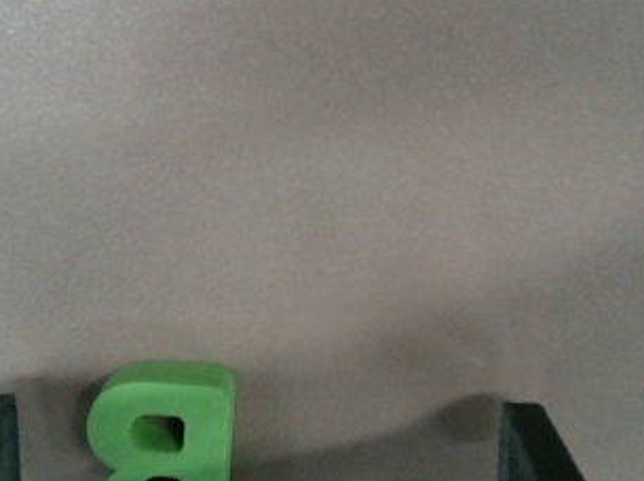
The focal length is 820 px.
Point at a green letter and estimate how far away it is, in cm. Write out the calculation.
Position in the image: (161, 418)
Endpoints: (92, 446), (231, 454)
Span in pixels = √((231 - 92)² + (454 - 446)²) = 139 px
True span ≈ 2.5 cm
Distance = focal length × true span / span in pixels = 820 × 2.5 / 139 = 14.7 cm
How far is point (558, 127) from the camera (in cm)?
14.1
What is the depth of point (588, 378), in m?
0.149
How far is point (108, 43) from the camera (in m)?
0.139
